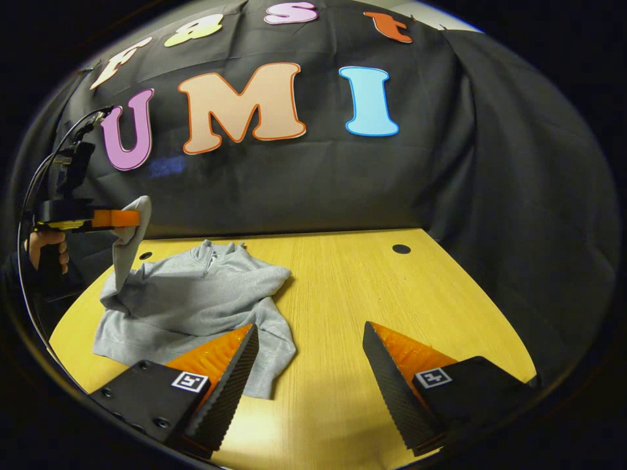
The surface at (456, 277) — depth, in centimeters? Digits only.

41.6

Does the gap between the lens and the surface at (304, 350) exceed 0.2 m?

Yes

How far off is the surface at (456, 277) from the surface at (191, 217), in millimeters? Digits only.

828

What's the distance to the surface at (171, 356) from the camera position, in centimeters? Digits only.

23.5

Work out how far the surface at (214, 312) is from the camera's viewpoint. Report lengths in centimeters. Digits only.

31.1

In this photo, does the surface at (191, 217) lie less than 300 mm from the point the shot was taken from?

No

